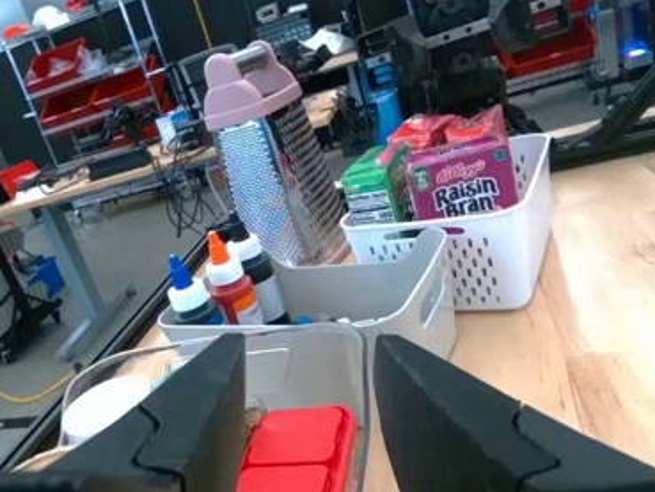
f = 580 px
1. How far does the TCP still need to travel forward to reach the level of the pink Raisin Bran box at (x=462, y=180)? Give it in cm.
33.5
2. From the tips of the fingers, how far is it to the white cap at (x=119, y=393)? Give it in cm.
19.4
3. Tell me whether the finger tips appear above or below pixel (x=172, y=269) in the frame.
below
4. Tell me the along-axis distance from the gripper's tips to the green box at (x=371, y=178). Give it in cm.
35.3
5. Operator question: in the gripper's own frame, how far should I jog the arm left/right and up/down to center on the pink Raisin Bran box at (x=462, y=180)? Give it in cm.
14.2 to the right and 3.3 down
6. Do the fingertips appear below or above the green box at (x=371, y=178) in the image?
below
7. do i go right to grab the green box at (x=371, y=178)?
yep
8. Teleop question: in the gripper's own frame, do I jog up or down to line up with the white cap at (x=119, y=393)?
down
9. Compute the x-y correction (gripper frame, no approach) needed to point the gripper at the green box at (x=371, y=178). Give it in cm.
7.6 to the right and 3.6 down
